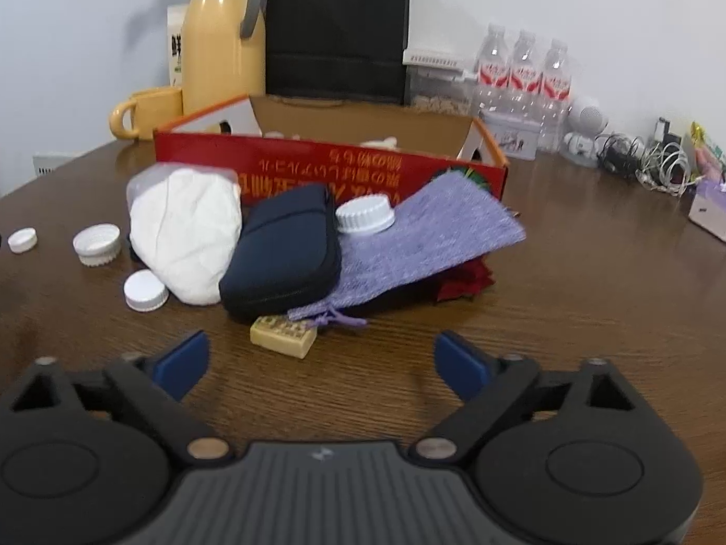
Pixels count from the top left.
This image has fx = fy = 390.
> Before I do anything, I need to know how wide the small tan block is. Give it in centimetres.
1.9 cm
> Camera-wise, the open red cardboard box or the ribbed white cap at pixel [365, 215], which is closer?
The ribbed white cap
> Along the viewing direction, how far away is the white cloth in centimetres?
24.8 cm
> need distance the open red cardboard box at pixel [324, 166] to the navy pouch at pixel [284, 250]
Give it in centimetres.
12.2 cm
> how far the flat white cap at pixel [146, 290] from the purple knit bag at pixel [428, 240]
Give it in centimetres.
17.3 cm
